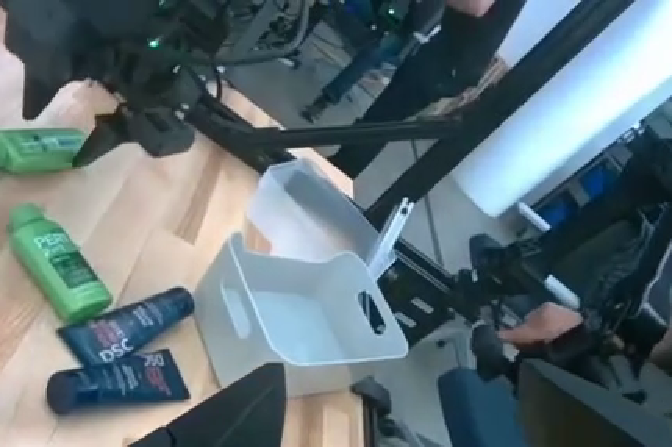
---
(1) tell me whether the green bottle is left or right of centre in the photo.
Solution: left
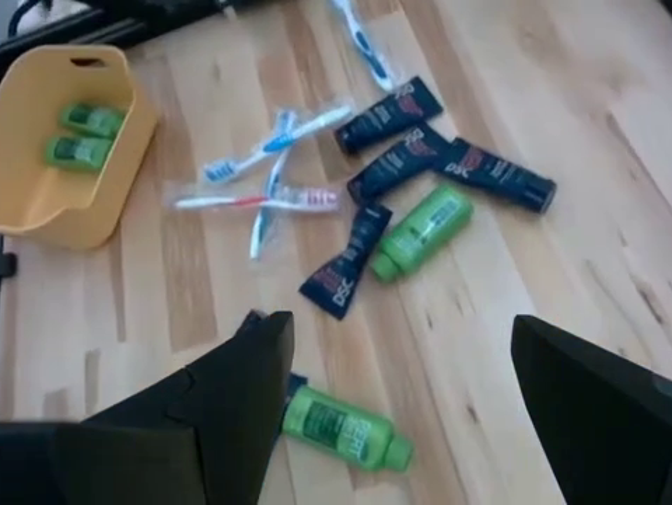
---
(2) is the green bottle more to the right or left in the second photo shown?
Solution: right
